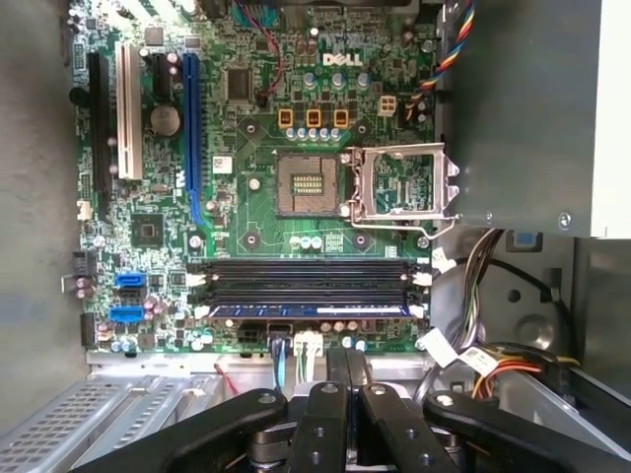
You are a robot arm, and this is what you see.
the open square socket near (x=308, y=183) observed depth (cm) = 27
depth reading for pixel (x=210, y=54) (cm) = 26
farther from camera (pixel (x=450, y=411) vs the green motherboard near (x=257, y=207)) = green motherboard near (x=257, y=207)
estimated 3D distance, the green motherboard near (x=257, y=207) to the ram near (x=310, y=307) (cm) = 8
